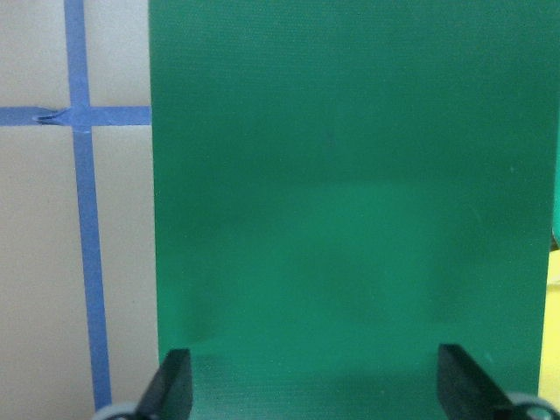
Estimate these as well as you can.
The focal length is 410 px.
[request] What depth does the camera see the surface at <296, 337> at? A rough figure will do. Tell me briefly.
[reply] Around 155 mm.
[request] what depth is the surface at <37, 150> at
A rough figure will do. Tell me briefly.
[reply] 217 mm, roughly.
[request] What distance separates the surface at <329, 127> from the camera? A rough figure will do. Tell me briefly.
[reply] Close to 147 mm.
[request] How far away does the surface at <202, 304> sit from the point where this was shot? A rough figure will do. Tell me briefly.
[reply] Roughly 153 mm from the viewpoint.
[request] Quick one: depth of the surface at <413, 226>? A rough figure will do. Tell me briefly.
[reply] 152 mm or so.
